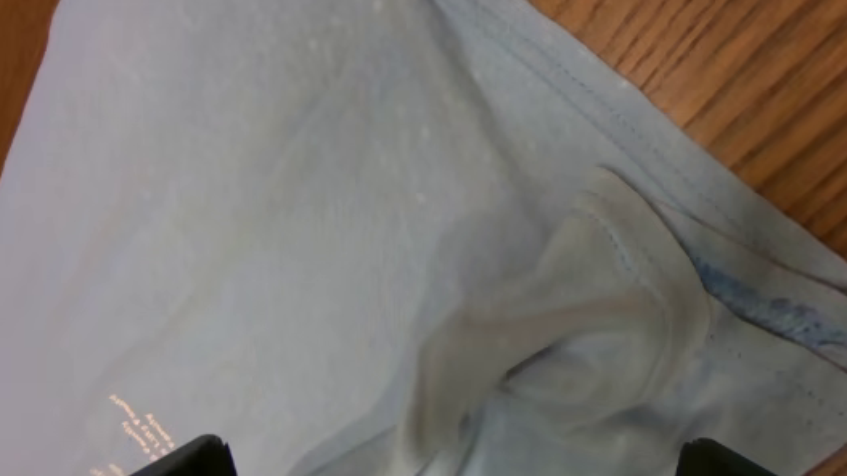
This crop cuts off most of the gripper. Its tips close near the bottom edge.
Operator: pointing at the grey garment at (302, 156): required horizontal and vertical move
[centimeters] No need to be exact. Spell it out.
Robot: Left by six centimetres; up by three centimetres.
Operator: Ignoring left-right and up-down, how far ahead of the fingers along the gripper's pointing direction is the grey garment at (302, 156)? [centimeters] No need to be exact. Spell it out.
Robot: Thirteen centimetres.
